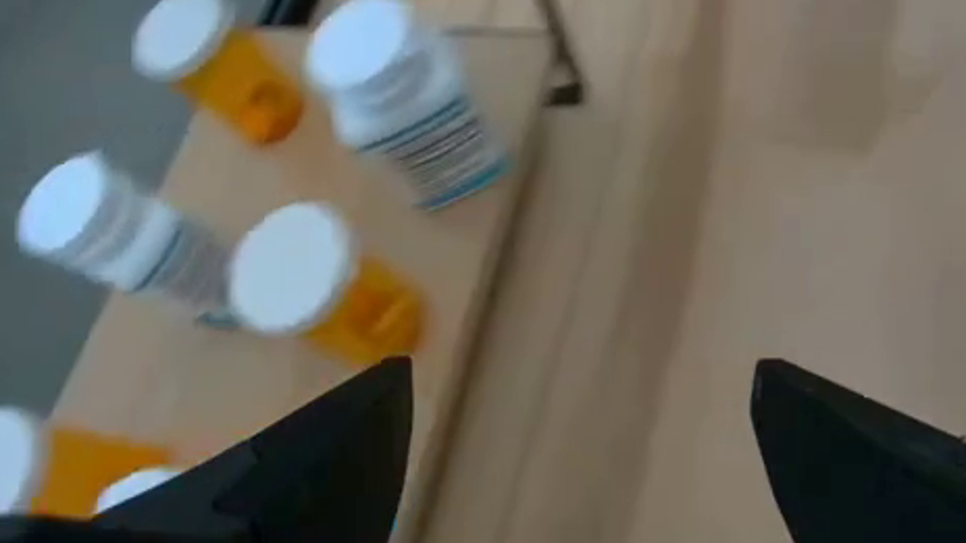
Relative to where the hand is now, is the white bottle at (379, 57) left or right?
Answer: Left.
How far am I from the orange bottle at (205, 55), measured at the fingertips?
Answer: 0.25 m.
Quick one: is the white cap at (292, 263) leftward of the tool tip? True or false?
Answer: True.
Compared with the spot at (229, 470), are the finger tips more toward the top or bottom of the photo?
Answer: Top.
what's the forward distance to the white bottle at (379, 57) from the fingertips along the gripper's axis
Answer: 0.13 m.
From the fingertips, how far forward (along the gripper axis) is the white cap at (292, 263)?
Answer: 0.11 m.
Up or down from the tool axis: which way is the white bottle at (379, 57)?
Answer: Up.
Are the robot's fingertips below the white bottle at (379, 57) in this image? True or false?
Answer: True.
